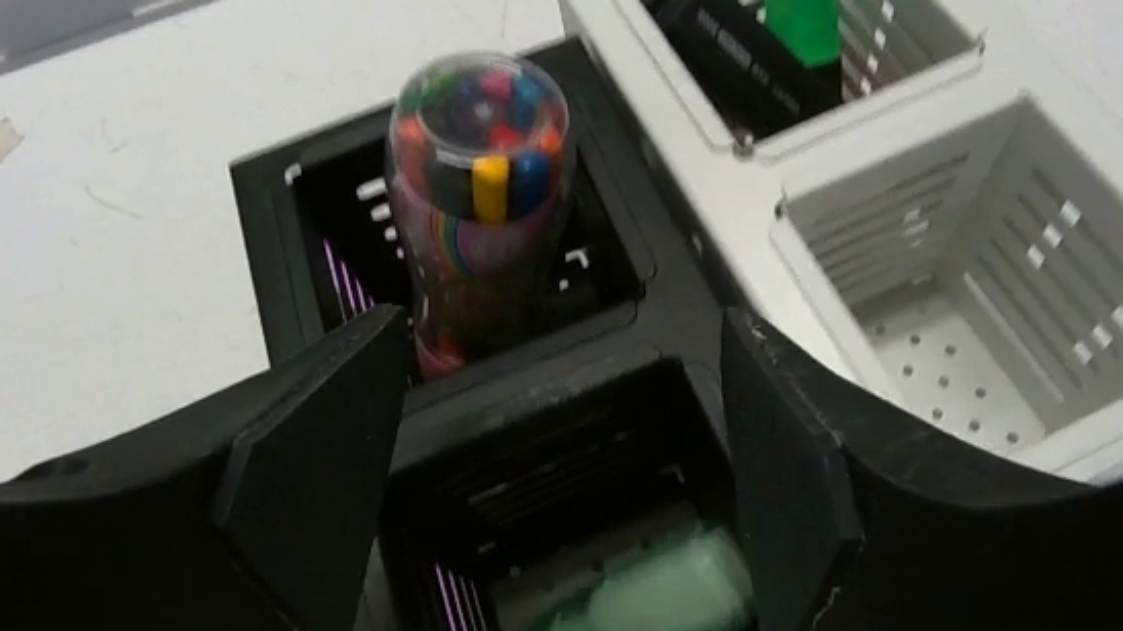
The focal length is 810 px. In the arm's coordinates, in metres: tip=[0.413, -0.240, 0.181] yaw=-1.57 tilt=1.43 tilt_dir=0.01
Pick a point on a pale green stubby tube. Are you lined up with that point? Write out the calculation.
Pale green stubby tube: at (671, 605)
Spot straight below the gripper: (579, 400)
Offset right in the image ≈ 0.020 m
Offset up in the image ≈ -0.037 m
Image right, in the arm's axes = (cos(yaw), sin(yaw)) = (cos(-1.57), sin(-1.57)) = (0.001, -1.000)
Image up, in the arm's axes = (-sin(yaw), cos(yaw)) = (1.000, 0.001)
Move = offset right × image right + offset up × image up = 0.020 × (0.001, -1.000) + (-0.037) × (1.000, 0.001) = (-0.037, -0.020) m
Goal = tip + move = (0.413, -0.240) + (-0.037, -0.020) = (0.376, -0.260) m
Distance to move = √((-0.037)² + (-0.020)²) = 0.042 m
Lined up (within 0.02 m)? 0.042 ≥ 0.02, so no
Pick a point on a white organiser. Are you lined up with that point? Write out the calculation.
White organiser: at (962, 236)
Spot straight below the gripper: (579, 400)
Offset right in the image ≈ 0.121 m
Offset up in the image ≈ 0.075 m
Image right, in the arm's axes = (cos(yaw), sin(yaw)) = (cos(-1.57), sin(-1.57)) = (0.001, -1.000)
Image up, in the arm's axes = (-sin(yaw), cos(yaw)) = (1.000, 0.001)
Move = offset right × image right + offset up × image up = 0.121 × (0.001, -1.000) + 0.075 × (1.000, 0.001) = (0.075, -0.121) m
Goal = tip + move = (0.413, -0.240) + (0.075, -0.121) = (0.488, -0.361) m
Distance to move = √(0.075² + (-0.121)²) = 0.142 m
Lined up (within 0.02 m)? 0.142 ≥ 0.02, so no
